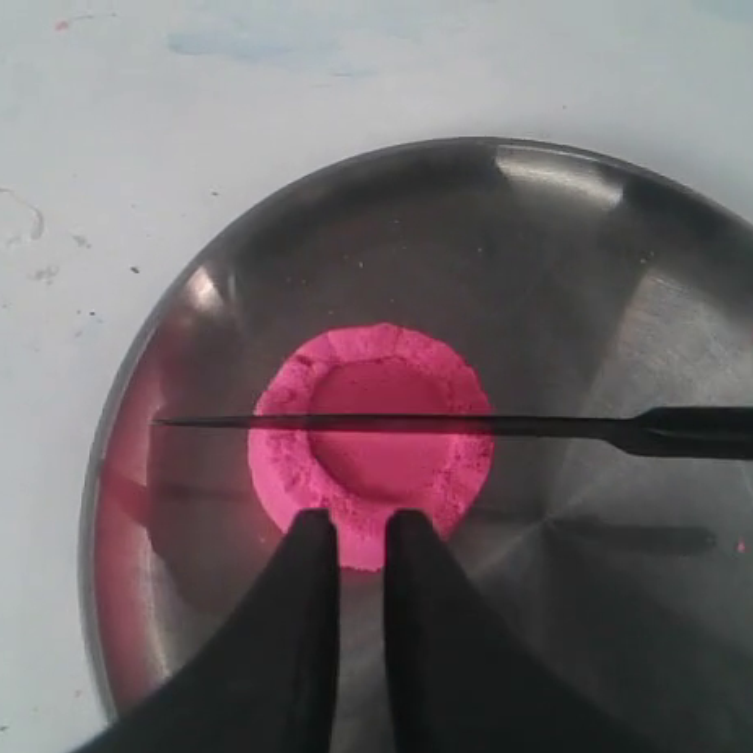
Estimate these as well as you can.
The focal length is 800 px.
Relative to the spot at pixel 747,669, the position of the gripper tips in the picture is higher.
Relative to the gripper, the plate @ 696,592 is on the right.
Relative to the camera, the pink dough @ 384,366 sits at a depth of 22.4cm.
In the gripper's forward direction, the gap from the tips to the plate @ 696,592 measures 10.2cm.
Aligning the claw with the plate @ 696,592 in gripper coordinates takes 10.2cm right and 8.1cm down.
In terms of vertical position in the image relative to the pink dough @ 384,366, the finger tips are further down.
